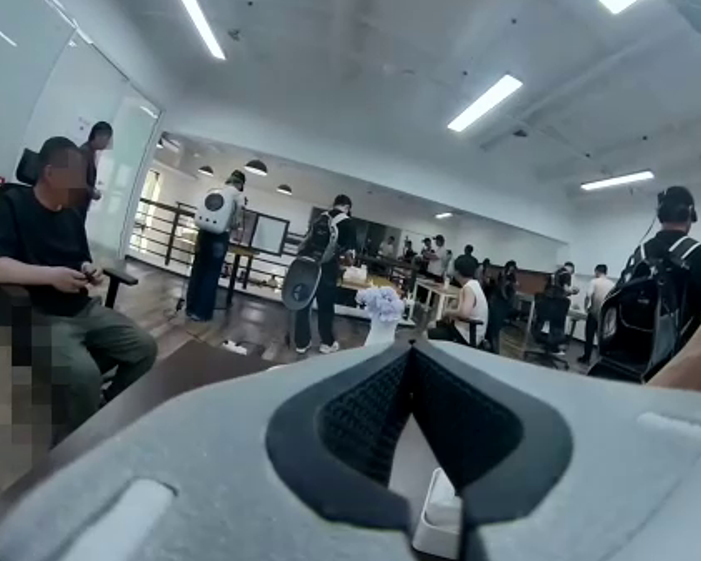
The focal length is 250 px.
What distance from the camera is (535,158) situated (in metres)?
3.376

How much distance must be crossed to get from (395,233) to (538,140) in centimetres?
351.7

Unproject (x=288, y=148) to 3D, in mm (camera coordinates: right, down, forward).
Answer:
(-1033, -1966, 3614)

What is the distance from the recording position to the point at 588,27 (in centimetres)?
88.1

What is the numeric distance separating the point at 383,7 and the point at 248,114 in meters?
2.626

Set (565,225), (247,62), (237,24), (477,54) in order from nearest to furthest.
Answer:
(477,54) → (237,24) → (247,62) → (565,225)

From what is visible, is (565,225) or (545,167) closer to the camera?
(545,167)

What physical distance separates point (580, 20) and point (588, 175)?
3.248 m

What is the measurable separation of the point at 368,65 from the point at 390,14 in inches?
37.89

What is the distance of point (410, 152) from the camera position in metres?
3.762

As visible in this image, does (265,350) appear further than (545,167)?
No

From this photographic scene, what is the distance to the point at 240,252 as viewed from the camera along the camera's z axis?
10.193 ft

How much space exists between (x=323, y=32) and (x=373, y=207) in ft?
12.064

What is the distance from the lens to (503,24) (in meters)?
1.388

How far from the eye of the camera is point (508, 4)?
44.94 inches

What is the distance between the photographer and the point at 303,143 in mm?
3620

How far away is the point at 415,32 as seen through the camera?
1.990 metres

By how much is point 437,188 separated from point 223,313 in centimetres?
366.2

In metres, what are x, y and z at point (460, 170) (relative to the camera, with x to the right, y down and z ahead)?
(1.904, -1.920, 3.859)

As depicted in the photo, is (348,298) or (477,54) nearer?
(477,54)

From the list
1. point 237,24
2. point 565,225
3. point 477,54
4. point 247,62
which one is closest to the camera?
point 477,54

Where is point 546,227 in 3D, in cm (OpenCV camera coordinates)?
(399.8, -94.1, 409.0)

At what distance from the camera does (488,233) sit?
5.210 metres
